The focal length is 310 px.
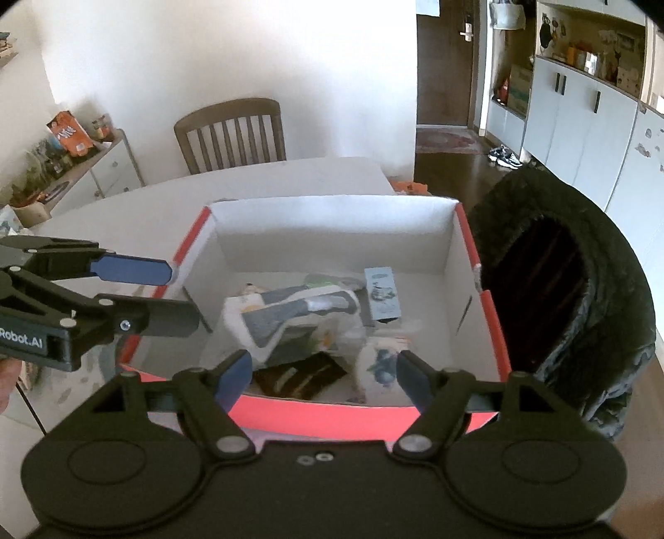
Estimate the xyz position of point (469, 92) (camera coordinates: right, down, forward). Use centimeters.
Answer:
(140.2, -186.8, 235.6)

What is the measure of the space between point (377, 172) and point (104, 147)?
1161 mm

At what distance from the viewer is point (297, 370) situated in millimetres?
267

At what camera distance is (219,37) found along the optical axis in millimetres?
847

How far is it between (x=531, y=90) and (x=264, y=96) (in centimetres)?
197.7

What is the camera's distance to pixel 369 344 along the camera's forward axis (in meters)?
0.258

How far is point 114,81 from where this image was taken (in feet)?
2.872

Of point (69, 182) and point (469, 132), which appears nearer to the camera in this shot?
point (69, 182)

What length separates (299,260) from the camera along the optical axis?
37.7 cm

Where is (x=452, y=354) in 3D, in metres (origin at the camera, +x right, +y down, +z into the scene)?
(0.131, 0.073, 0.293)

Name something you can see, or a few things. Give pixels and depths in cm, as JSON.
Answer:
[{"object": "black fuzzy coat", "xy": [581, 269], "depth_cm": 35.0}, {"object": "small pale blue carton", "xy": [384, 292], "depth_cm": 30.9}, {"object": "wooden chair", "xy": [232, 132], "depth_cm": 114.9}]

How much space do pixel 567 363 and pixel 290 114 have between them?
1239 mm

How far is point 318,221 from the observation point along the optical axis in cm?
33.3

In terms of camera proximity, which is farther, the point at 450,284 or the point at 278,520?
the point at 450,284

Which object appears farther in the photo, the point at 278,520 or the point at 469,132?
the point at 469,132

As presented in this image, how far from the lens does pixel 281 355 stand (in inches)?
10.15

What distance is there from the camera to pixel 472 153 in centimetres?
225.7

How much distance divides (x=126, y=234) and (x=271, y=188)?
1.001 ft
